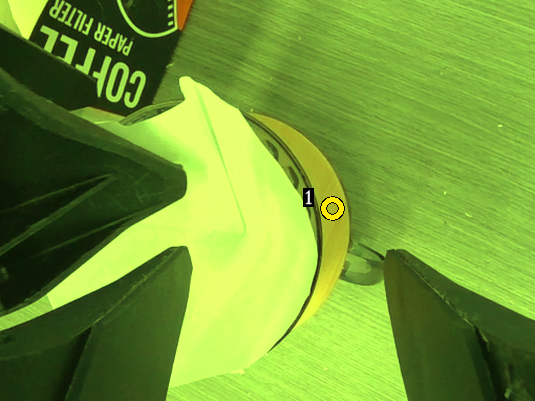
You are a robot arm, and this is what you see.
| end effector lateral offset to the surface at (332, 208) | Right by 0.02 m. |
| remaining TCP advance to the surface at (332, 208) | 0.06 m. |
